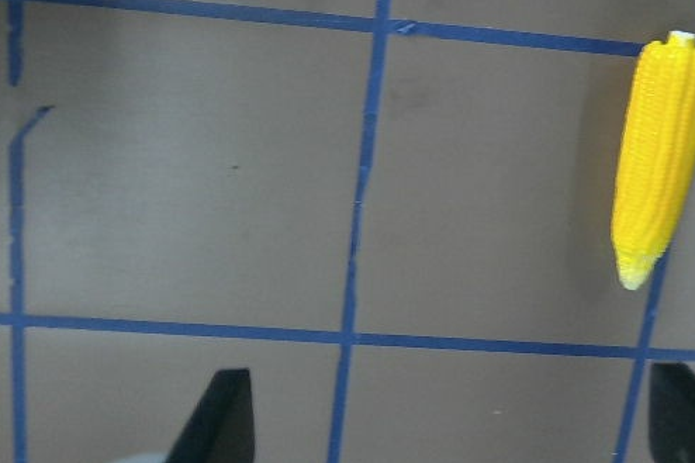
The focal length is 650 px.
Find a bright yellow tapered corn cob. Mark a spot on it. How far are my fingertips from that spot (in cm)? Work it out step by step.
Where the fingertips would meet: pixel (446, 381), depth ≈ 16.0 cm
Bright yellow tapered corn cob: pixel (671, 90), depth ≈ 43.1 cm
Forward = object depth - fingertip depth = 43.1 - 16.0 = 27.1 cm
Right of the fingertips ≈ 16.9 cm
Down from the fingertips ≈ -9.4 cm
Distance = √(forward² + right² + down²) = √(27.1² + 16.9² + (-9.4)²) = 33.3 cm
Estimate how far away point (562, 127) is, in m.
0.479
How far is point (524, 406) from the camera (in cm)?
53.1
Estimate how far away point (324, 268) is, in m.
0.492
